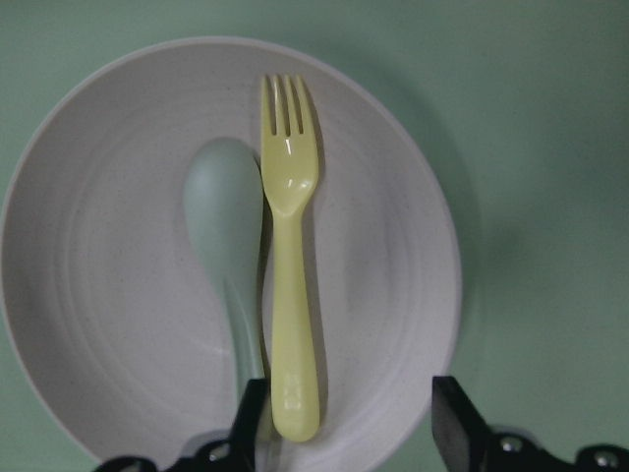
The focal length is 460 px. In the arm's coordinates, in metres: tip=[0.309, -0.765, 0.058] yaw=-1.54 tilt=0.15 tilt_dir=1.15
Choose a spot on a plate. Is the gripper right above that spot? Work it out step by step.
Plate: at (119, 326)
Spot straight below the gripper: (357, 360)
Gap right in the image ≈ -0.116 m
Gap up in the image ≈ 0.015 m
Image right, in the arm's axes = (cos(yaw), sin(yaw)) = (cos(-1.54), sin(-1.54)) = (0.031, -1.000)
Image up, in the arm's axes = (-sin(yaw), cos(yaw)) = (1.000, 0.031)
Move = gap right × image right + gap up × image up = -0.116 × (0.031, -1.000) + 0.015 × (1.000, 0.031) = (0.011, 0.116) m
New position = tip + move = (0.309, -0.765) + (0.011, 0.116) = (0.320, -0.649) m
Distance to move = √(0.011² + 0.116²) = 0.117 m
Lined up (within 0.02 m)? 0.117 ≥ 0.02, so no
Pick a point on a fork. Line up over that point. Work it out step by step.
Fork: at (289, 152)
Spot straight below the gripper: (357, 360)
Gap right in the image ≈ -0.026 m
Gap up in the image ≈ 0.093 m
Image right, in the arm's axes = (cos(yaw), sin(yaw)) = (cos(-1.54), sin(-1.54)) = (0.031, -1.000)
Image up, in the arm's axes = (-sin(yaw), cos(yaw)) = (1.000, 0.031)
Move = gap right × image right + gap up × image up = -0.026 × (0.031, -1.000) + 0.093 × (1.000, 0.031) = (0.092, 0.029) m
New position = tip + move = (0.309, -0.765) + (0.092, 0.029) = (0.401, -0.736) m
Distance to move = √(0.092² + 0.029²) = 0.096 m
Lined up before the move (within 0.02 m)? 0.096 ≥ 0.02, so no
